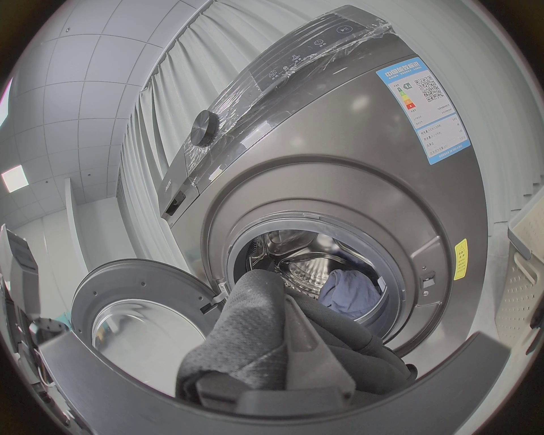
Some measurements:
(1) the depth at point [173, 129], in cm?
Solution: 100.4 centimeters.
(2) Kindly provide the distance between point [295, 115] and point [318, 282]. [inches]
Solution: 21.9 inches.
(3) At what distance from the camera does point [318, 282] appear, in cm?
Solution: 53.2 centimeters.
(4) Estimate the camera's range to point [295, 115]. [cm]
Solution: 14.3 centimeters.
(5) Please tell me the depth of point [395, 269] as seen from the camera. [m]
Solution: 0.138 meters.
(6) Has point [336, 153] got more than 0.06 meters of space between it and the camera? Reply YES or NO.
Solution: YES.
